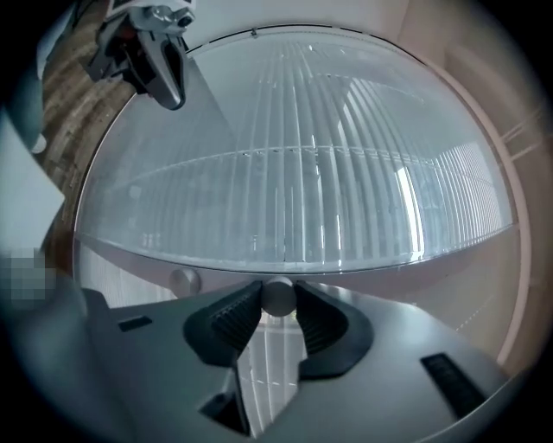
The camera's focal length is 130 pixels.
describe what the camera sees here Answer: A fisheye view over a gripper with dark ridged fingers at a small round knob, with a large glossy pale surface beyond and another robot gripper at the upper left.
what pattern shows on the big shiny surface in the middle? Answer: It has long pale stripes running across it, like a reflection of slats or blinds.
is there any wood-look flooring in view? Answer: Yes, at the left edge.
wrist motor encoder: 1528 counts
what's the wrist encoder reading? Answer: 1528 counts
is the small round metal knob at (x=277, y=292) closer than 40 mm to the camera Answer: no
